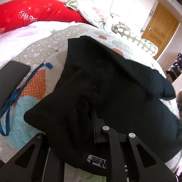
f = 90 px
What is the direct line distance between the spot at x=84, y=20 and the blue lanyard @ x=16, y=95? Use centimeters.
They're about 68.4 centimeters apart.
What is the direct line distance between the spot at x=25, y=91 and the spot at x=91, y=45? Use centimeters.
They're about 18.1 centimeters apart.
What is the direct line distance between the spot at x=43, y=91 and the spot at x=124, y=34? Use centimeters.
They're about 67.0 centimeters apart.
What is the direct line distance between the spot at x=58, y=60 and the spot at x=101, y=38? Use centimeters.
They're about 28.9 centimeters apart.
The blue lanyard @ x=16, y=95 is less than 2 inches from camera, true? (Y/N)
N
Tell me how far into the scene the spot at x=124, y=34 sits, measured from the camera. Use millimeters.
Somewhere near 523 millimeters.
